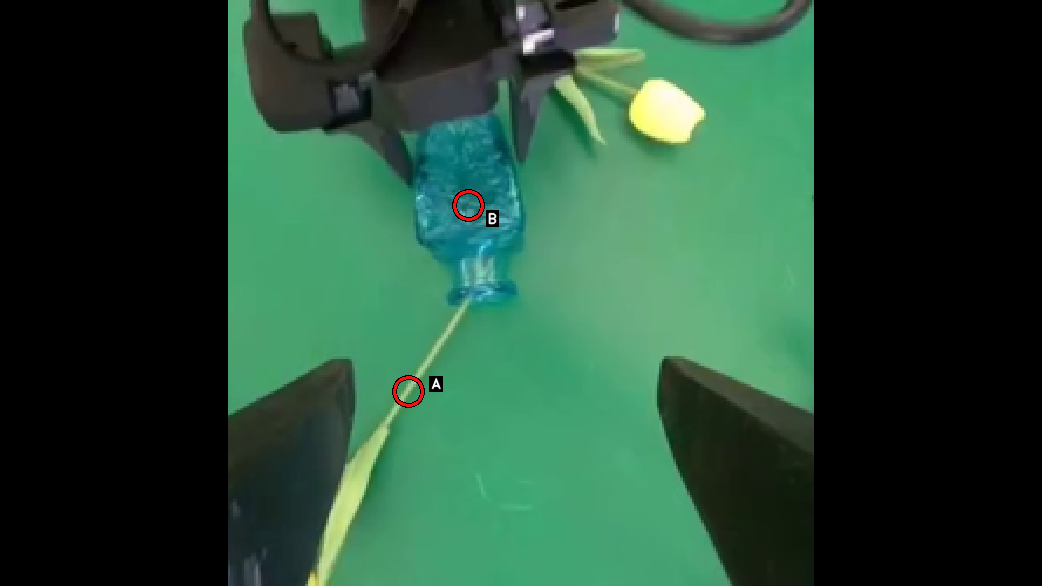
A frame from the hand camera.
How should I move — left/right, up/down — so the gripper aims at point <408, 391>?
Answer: 5.1 centimeters to the left / 15.2 centimeters down
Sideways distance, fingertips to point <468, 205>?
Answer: 0.7 centimeters to the left
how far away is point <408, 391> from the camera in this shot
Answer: approx. 39.0 centimeters
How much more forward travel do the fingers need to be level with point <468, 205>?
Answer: approx. 24.9 centimeters
